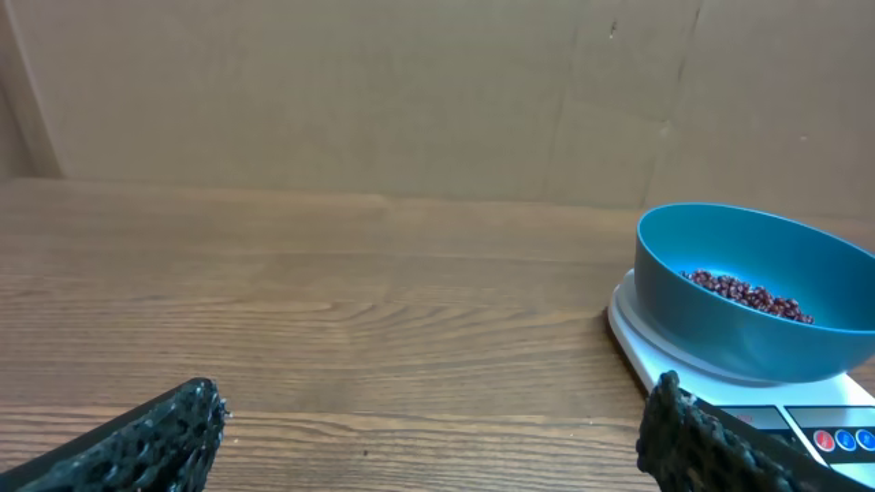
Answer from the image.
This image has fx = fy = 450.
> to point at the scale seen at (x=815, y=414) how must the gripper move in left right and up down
24.9 cm to the right; 15.5 cm down.
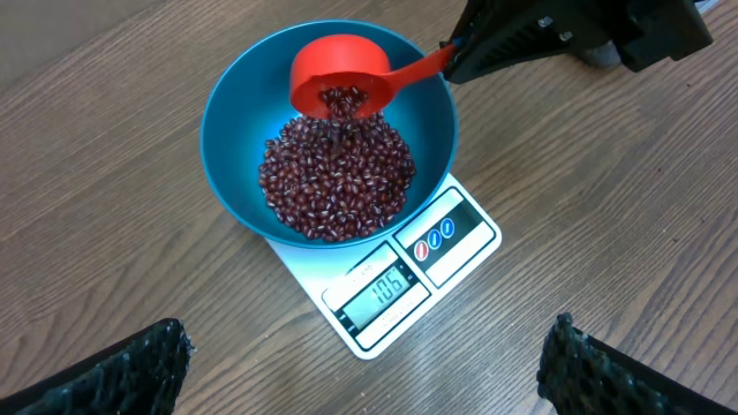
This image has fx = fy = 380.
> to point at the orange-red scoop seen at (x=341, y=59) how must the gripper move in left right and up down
1.5 cm to the left; 5.6 cm up.
